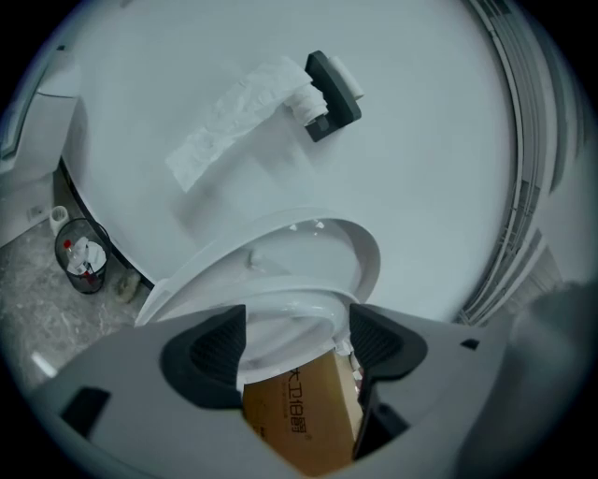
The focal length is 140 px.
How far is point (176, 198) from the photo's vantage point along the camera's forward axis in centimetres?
34.2

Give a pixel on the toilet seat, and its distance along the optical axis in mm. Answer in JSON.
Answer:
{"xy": [289, 323], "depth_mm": 314}

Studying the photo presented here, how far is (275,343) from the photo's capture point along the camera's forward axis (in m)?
0.346

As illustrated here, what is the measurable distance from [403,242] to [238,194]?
635 millimetres

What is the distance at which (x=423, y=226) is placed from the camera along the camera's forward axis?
48.4 centimetres

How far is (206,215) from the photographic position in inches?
15.00

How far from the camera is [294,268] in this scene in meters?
0.236

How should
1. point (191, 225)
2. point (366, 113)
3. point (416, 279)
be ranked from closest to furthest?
point (366, 113)
point (191, 225)
point (416, 279)

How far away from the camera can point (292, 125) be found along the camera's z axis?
0.291 meters

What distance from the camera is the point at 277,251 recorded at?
20.8cm

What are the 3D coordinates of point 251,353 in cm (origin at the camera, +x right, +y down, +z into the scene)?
(-14.0, 34.2, 34.3)

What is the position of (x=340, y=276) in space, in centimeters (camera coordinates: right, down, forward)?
(8.7, 7.9, 28.4)

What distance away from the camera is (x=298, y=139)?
12.19 inches

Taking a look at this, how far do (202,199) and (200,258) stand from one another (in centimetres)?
29.3

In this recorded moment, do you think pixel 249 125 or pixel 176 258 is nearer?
pixel 249 125

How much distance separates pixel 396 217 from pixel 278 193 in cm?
41.8

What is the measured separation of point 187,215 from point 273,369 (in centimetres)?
54.8

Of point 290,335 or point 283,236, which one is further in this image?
point 290,335
